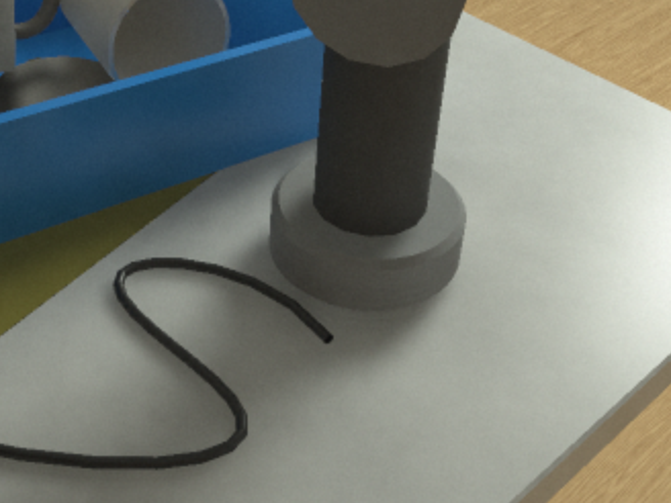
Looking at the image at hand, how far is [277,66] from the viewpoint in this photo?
2.269 ft

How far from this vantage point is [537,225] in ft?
2.274

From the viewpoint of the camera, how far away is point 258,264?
2.132 ft

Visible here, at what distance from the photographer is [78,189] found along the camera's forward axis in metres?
0.657

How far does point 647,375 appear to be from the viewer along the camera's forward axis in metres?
0.606

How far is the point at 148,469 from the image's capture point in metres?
0.536

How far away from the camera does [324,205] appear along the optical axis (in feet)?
2.040

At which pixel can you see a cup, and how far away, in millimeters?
[150,23], 747 millimeters

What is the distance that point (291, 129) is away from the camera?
0.729m
